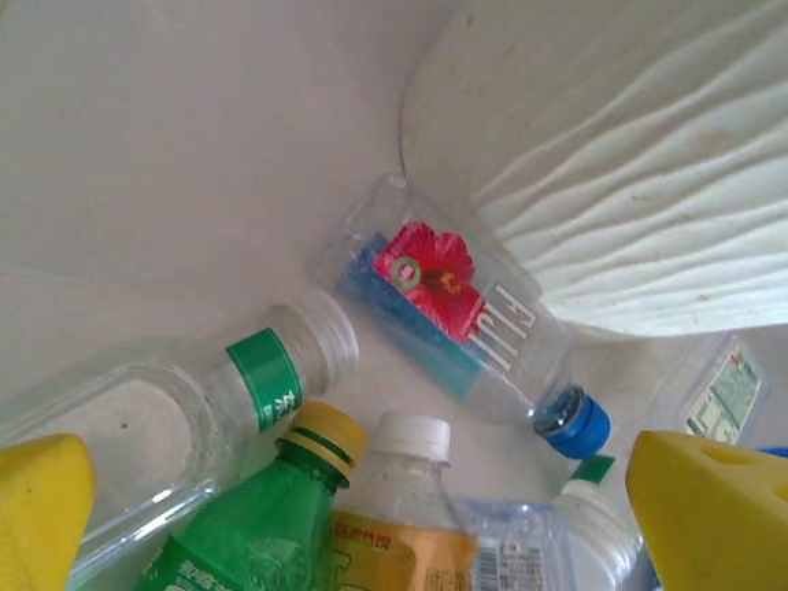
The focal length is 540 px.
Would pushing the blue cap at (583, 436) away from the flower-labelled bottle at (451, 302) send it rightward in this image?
yes

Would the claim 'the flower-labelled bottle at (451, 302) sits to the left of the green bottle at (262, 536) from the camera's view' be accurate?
no

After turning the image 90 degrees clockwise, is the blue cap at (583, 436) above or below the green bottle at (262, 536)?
below

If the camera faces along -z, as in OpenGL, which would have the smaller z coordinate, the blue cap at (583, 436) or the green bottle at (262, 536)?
the blue cap

